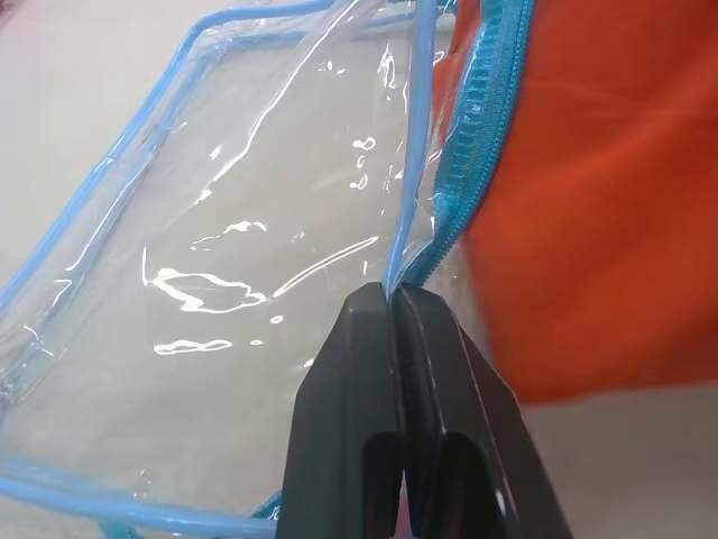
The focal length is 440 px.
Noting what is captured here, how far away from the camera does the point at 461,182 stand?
101 mm

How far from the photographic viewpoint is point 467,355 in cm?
6.9

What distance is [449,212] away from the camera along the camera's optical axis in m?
0.10

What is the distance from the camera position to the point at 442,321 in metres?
0.07

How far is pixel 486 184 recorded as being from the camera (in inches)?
4.01

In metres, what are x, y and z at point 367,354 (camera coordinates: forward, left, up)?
(0.067, -0.001, -0.013)

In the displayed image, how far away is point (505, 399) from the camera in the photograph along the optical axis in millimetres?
64

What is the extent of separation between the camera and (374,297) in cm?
8.2

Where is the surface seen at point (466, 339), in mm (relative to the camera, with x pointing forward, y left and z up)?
(72, -18, -11)

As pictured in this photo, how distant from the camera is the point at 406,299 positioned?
8.2 cm

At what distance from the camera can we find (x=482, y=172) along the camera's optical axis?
101mm
